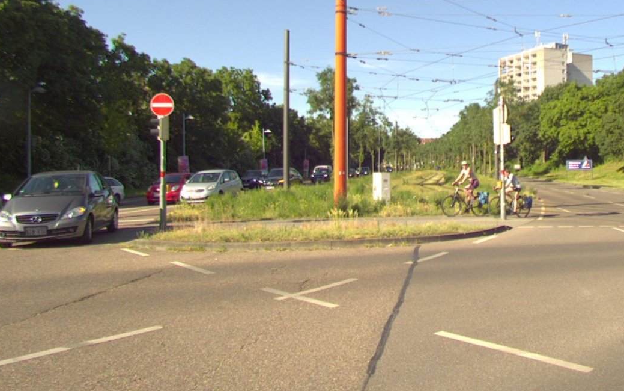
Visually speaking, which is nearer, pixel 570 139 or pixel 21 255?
pixel 21 255

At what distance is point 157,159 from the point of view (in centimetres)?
5692

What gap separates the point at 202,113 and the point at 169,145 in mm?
4489

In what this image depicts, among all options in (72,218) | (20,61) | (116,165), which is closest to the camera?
(72,218)

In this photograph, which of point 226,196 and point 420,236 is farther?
point 226,196

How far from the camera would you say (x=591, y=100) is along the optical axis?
230ft

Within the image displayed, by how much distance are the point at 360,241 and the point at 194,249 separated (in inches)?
123

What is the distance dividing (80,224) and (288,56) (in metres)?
19.2

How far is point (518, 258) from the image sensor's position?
9.89m

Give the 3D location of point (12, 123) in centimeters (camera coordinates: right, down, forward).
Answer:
(-1582, -385, 3498)

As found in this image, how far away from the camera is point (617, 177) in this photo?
57.3m

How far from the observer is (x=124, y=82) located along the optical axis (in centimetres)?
5111

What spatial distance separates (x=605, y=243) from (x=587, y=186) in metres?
45.0

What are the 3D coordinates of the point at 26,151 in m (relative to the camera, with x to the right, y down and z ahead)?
(-17.91, -2.82, 41.60)

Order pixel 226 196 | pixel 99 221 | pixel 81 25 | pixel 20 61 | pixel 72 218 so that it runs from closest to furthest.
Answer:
pixel 72 218 < pixel 99 221 < pixel 226 196 < pixel 20 61 < pixel 81 25

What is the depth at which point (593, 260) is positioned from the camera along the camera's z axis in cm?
964

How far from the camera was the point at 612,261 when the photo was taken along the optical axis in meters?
9.37

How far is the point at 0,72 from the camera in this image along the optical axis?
33.0 metres

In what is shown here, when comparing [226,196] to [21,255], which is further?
[226,196]

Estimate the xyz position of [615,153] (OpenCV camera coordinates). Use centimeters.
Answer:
(2838, -377, 5246)

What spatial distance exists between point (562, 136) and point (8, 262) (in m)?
66.6

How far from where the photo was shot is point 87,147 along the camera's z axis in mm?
48480

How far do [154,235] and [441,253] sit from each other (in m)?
8.04
